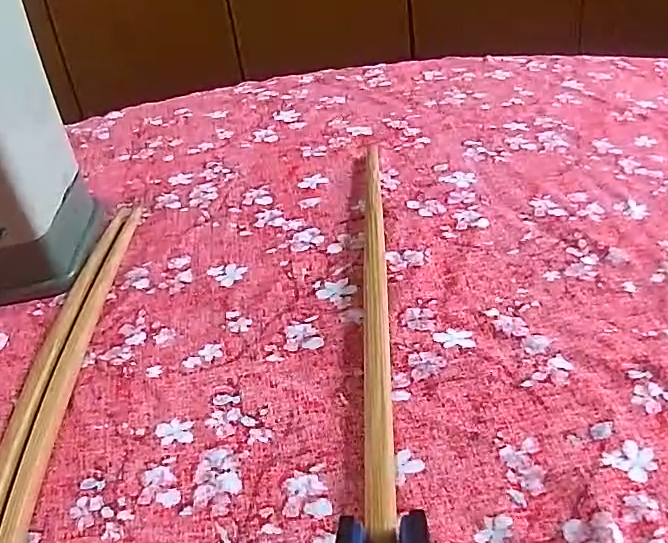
The depth of the surface at [179, 460] is 5.7 inches.
The camera is separated from the surface at [546, 324] by 6.5 inches.
A straight line from the surface at [252, 49] to the surface at [381, 527] would be 50.9 inches long.
Seen from the camera, the surface at [381, 527] lies at a depth of 4.8 inches.
Depth comparison of the surface at [252, 49] and the surface at [473, 394]: the farther is the surface at [252, 49].
From the viewpoint of this photo, the surface at [112, 182] is 10.4 inches away.
